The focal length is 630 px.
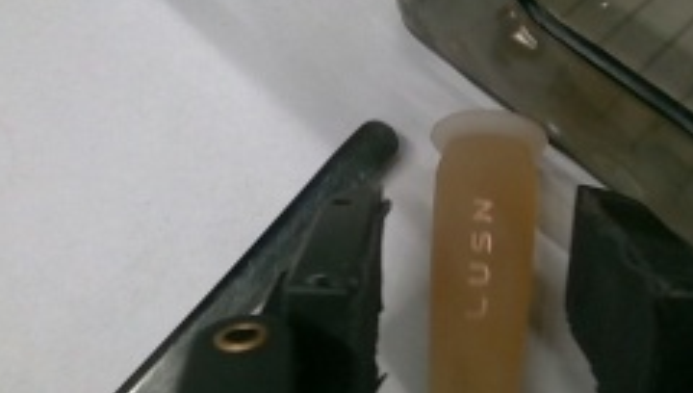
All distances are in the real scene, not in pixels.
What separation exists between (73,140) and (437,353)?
98mm

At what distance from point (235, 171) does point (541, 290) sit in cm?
6.5

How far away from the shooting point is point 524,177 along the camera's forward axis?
91 millimetres

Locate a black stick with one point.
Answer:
(347, 177)

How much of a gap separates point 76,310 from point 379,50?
0.080 meters

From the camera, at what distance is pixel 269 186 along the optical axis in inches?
5.02

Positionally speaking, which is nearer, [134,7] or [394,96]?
[394,96]

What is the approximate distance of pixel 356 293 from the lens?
67mm

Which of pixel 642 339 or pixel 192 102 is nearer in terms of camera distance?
pixel 642 339

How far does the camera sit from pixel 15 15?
0.534ft

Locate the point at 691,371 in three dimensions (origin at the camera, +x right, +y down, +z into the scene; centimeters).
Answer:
(3.6, 1.8, 6.2)

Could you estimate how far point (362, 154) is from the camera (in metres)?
0.126

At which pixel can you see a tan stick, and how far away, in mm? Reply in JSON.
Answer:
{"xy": [477, 319], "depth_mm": 82}

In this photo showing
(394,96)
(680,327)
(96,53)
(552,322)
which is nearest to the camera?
(680,327)

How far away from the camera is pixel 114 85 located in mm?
147

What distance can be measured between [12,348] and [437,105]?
0.304 ft

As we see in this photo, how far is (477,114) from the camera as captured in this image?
0.123 metres

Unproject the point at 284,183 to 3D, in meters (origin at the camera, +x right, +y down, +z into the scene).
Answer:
(-0.012, -0.003, 0.127)

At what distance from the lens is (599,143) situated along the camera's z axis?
0.105 meters
